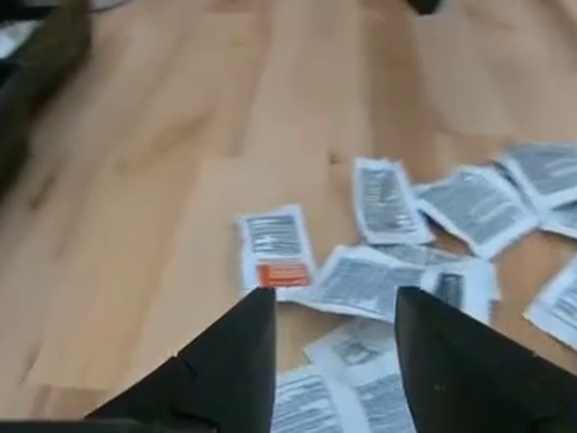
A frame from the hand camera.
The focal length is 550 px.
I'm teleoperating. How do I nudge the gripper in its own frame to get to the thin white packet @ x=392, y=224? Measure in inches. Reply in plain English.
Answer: Shift 1.5in to the right, 1.3in down and 5.6in forward.
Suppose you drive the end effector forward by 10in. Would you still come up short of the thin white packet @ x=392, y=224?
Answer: nope
